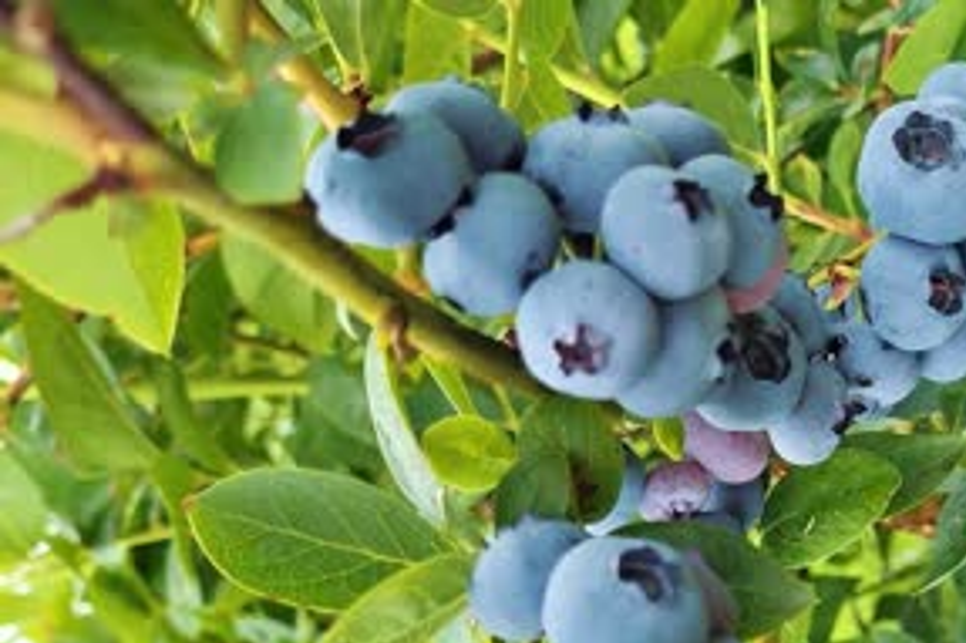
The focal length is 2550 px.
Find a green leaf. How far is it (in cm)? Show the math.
Position in the image: (307, 536)
Endpoints: (193, 523), (442, 550)
Apparent size = √((442 − 193)² + (550 − 523)²) = 250 px
Physical size ≈ 2.9 cm
Distance from the camera = focal length × physical size ÷ apparent size = 2550 × 2.9 ÷ 250 = 29.6 cm
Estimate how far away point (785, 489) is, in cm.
31.1
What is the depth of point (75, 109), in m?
0.23
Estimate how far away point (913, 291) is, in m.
0.30
